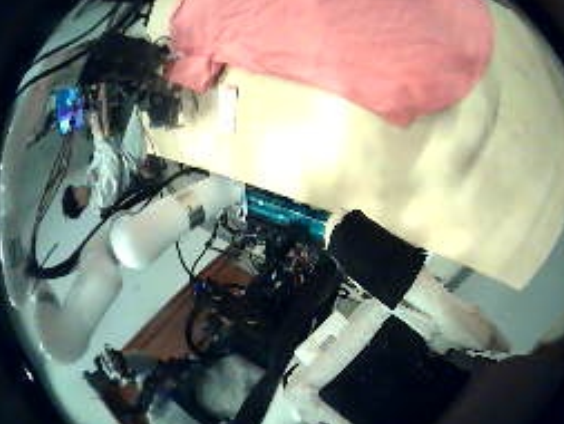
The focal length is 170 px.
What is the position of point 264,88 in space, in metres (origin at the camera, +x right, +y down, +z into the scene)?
(-0.033, -0.207, 0.244)

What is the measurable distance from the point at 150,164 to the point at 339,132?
1.553 meters

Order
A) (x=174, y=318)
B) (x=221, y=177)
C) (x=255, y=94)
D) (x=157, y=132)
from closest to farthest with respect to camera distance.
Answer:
(x=255, y=94), (x=221, y=177), (x=157, y=132), (x=174, y=318)

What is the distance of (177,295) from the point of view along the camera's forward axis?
1.269m

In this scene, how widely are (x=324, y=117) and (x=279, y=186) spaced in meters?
0.151

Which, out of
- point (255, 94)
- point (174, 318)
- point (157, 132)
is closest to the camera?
point (255, 94)

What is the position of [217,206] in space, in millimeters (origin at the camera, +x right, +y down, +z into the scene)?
(-158, -14, 399)

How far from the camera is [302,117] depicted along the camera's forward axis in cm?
24.0

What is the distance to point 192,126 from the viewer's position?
37.0 centimetres

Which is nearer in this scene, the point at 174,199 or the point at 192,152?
the point at 174,199

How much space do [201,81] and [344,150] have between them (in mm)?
290

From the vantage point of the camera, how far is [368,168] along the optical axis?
8.90 inches

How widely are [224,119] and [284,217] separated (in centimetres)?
26.6

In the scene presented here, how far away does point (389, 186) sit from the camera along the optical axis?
0.221 metres

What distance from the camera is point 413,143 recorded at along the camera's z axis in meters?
0.176

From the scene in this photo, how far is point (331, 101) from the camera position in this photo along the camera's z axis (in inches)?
8.18

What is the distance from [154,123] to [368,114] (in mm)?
389

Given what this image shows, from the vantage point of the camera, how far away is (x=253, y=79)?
24.4 centimetres

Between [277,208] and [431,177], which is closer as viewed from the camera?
[431,177]

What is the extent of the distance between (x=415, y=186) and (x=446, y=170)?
5.2cm

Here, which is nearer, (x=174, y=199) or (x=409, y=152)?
(x=409, y=152)

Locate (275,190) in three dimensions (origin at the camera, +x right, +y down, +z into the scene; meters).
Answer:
(-0.014, -0.043, 0.337)

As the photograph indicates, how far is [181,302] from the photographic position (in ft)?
4.114
